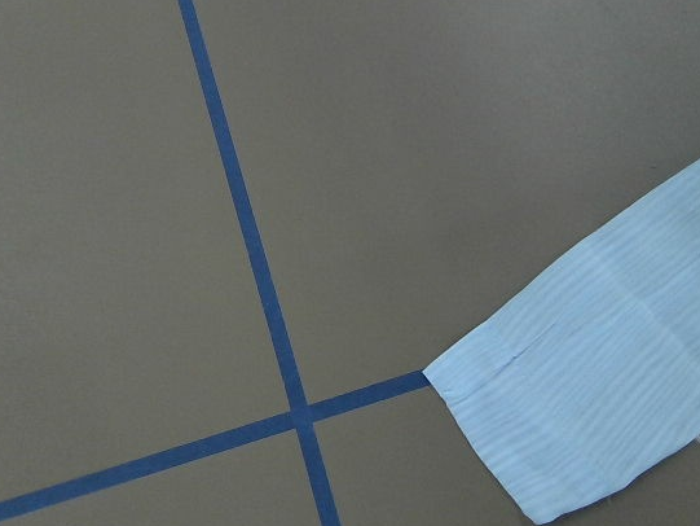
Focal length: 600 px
Along the camera's viewing axis, the point at 645,209 is 38.2cm out.
The direct distance between the point at 272,60 and the point at 210,514 works out to 28.9cm.
From the camera, the point at 272,60 is more distant than the point at 210,514 by 7.8cm.
The distance between the lens and the point at 699,223 is 38.0cm.
The direct distance between the point at 699,223 and the point at 533,290 works out to 11.5cm.
